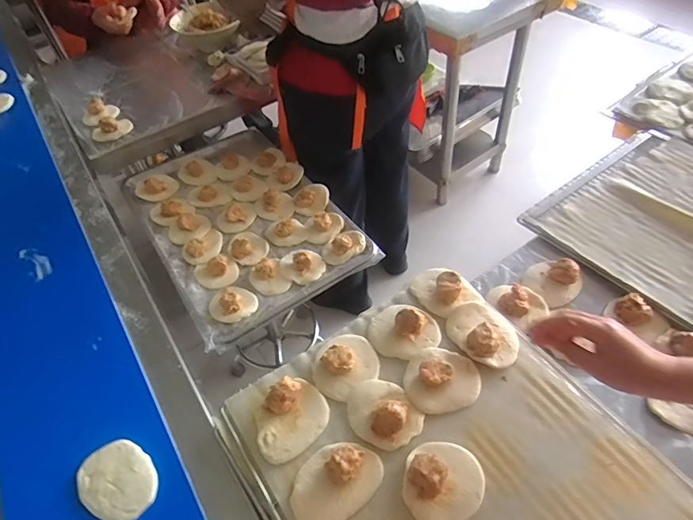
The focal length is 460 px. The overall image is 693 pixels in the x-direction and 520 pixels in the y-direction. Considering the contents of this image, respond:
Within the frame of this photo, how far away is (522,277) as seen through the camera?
0.778 metres

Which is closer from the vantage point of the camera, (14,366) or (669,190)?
(14,366)

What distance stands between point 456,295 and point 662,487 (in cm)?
32.0

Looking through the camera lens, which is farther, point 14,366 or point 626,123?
point 626,123

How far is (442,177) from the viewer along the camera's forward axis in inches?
76.55

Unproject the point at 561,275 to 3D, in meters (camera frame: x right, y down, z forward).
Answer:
(0.347, 0.025, 0.751)

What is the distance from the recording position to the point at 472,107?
6.761ft

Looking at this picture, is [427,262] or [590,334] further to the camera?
[427,262]

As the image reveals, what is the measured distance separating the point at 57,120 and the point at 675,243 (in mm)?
1348

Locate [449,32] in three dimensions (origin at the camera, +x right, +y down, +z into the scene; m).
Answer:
(0.327, -0.723, 1.489)

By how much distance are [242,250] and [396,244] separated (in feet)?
2.611

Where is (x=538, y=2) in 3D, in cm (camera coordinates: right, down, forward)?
(60.3, -80.7, 147.2)

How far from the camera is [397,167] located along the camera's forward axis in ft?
4.988

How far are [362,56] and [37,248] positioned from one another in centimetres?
73.4

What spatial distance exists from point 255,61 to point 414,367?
102.3 centimetres

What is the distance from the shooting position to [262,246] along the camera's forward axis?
1023 mm

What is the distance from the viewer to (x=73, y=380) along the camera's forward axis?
666 millimetres

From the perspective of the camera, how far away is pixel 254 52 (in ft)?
4.272

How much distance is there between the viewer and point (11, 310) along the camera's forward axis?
2.468 feet

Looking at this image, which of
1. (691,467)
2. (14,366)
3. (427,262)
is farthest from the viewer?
(427,262)

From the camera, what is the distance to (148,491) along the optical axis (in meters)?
0.554

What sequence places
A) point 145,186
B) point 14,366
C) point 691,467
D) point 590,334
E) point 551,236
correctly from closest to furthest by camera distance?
point 590,334
point 691,467
point 14,366
point 551,236
point 145,186

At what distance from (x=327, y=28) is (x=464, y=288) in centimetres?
59.8
